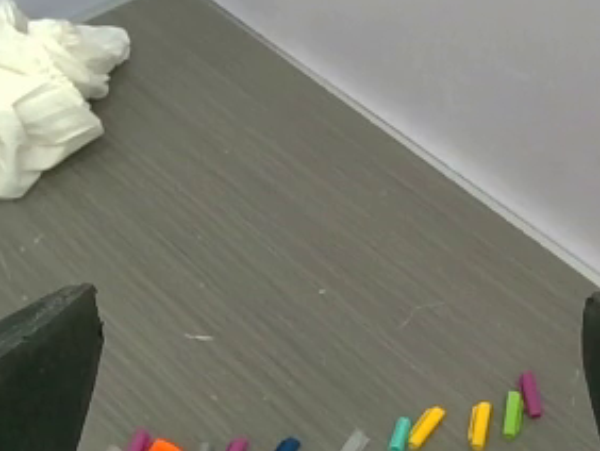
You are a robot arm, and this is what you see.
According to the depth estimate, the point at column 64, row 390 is 136 mm from the camera.
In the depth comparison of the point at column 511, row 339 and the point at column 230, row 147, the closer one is the point at column 511, row 339.
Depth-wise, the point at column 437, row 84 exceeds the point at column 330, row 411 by 160 mm.
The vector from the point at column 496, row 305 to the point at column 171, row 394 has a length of 315 mm.
